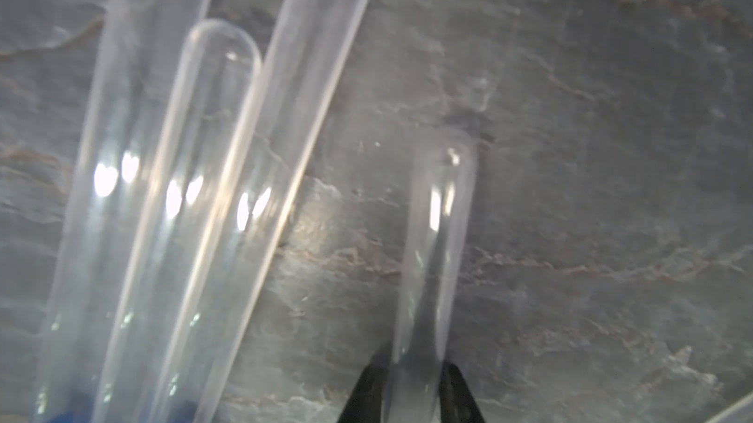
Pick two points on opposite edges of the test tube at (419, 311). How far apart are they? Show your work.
True span ≈ 1.5 cm
Opposite edges: (397, 309), (450, 316)
Span in the image = √((450 − 397)² + (316 − 309)²) = 53 px
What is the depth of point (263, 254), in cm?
8.3
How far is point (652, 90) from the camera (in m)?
0.07
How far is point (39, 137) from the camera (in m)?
0.07
